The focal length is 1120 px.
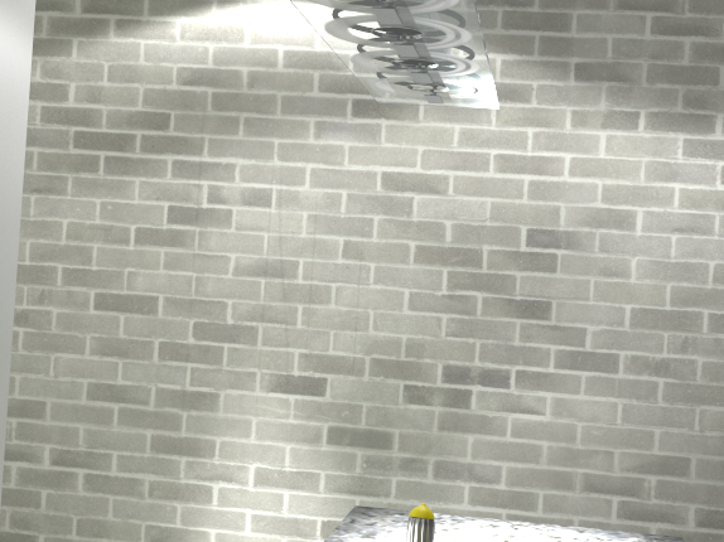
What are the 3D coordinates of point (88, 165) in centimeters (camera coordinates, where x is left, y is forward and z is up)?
(105, 434, 41)

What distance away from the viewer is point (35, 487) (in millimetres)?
4350

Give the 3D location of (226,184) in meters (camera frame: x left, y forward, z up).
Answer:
(0.51, 4.25, 0.33)

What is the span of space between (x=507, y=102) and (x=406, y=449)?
1.33m

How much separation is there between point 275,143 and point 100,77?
74 cm

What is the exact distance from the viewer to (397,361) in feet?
13.6

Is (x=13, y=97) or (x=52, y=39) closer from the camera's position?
(x=13, y=97)

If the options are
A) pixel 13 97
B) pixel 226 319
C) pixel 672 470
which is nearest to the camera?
pixel 13 97

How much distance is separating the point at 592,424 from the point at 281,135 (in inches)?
61.7

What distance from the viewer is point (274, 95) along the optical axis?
423 cm

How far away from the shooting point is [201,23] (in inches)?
169

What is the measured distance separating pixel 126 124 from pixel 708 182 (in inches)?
85.9

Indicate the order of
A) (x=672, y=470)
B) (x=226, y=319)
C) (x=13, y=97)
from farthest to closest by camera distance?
(x=226, y=319) → (x=672, y=470) → (x=13, y=97)

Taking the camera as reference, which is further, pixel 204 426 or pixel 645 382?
pixel 204 426

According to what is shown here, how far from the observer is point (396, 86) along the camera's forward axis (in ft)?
7.98

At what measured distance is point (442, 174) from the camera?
13.5 ft

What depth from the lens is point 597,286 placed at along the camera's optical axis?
4.03m

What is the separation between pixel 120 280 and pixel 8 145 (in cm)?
127

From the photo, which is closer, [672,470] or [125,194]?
[672,470]

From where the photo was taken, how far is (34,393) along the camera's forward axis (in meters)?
4.36

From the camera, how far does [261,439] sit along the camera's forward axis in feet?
13.8

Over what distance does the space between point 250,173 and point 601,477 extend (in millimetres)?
1715

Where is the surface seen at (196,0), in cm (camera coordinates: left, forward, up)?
(63, 429, 103)
